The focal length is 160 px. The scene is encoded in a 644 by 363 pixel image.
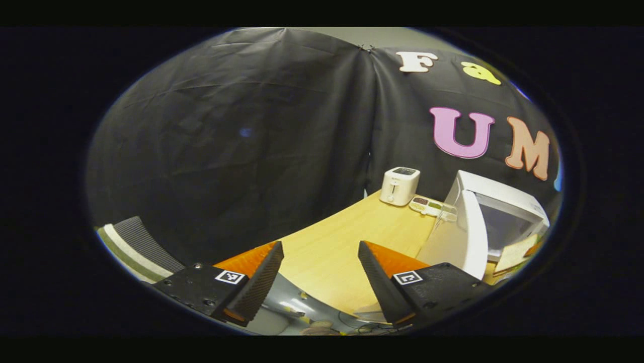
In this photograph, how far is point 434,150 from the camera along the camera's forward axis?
0.592 m

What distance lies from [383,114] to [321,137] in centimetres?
38.6

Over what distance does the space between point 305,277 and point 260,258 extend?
9.25 inches

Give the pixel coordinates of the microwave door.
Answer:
(470, 237)

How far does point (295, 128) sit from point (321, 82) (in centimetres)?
25.6

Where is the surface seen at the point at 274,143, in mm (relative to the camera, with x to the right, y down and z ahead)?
(-161, -162, 523)

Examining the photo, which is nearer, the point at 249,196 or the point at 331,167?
the point at 249,196

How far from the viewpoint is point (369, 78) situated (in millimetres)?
630

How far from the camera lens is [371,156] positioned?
2.684 ft

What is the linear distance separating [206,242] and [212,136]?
455 millimetres

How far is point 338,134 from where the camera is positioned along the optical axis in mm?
671

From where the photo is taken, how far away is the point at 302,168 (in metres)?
0.619

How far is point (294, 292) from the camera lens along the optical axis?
9.68 inches

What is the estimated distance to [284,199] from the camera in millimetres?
620

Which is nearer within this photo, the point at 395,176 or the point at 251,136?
the point at 251,136

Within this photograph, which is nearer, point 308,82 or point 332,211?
point 308,82

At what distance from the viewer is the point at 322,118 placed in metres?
0.590

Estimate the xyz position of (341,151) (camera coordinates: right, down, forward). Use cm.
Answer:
(9.6, -17.6, 72.9)
